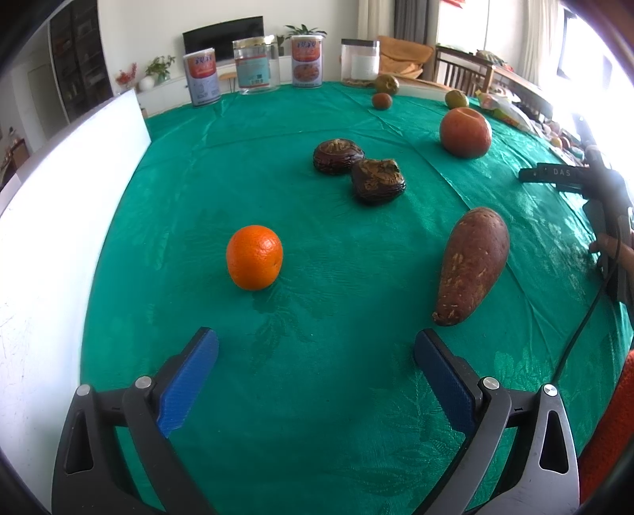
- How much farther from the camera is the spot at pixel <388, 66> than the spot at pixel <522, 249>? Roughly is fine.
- That's about 134 centimeters.
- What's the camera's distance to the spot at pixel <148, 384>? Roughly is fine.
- Somewhere near 6 centimeters.
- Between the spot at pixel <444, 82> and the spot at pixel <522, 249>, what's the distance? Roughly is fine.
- They're about 247 centimeters apart.
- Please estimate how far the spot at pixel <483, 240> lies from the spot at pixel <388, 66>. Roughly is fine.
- Looks like 219 centimeters.
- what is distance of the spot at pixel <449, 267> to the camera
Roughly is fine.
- The spot at pixel <449, 267> sits about 11 centimeters away.
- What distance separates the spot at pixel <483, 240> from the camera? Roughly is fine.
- Depth: 11 centimeters.
